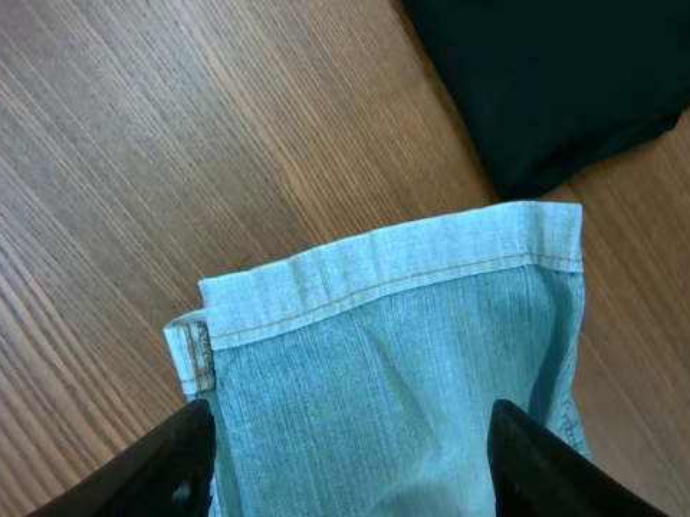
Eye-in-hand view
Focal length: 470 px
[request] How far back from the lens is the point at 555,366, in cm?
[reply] around 25.3 centimeters
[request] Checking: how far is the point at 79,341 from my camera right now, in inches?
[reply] around 8.9 inches
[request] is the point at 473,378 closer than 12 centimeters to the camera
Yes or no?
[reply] no
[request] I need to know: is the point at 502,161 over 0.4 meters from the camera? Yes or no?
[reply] no
